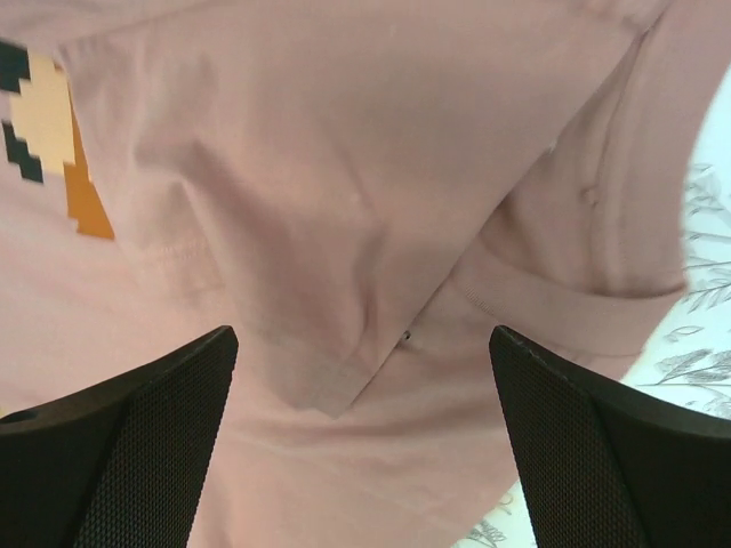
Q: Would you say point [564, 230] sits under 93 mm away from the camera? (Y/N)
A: N.
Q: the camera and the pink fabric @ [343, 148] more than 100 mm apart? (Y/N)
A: Y.
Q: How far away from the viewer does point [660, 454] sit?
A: 63 mm.
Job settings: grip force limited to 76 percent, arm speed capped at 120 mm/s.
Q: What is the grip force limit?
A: The grip force limit is 76 percent.
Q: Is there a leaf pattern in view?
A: Yes, on the right
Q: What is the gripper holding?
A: The gripper is open and does not appear to be holding anything.
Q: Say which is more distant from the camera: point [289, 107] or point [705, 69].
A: Point [289, 107].
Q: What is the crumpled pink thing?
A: A piece of fabric
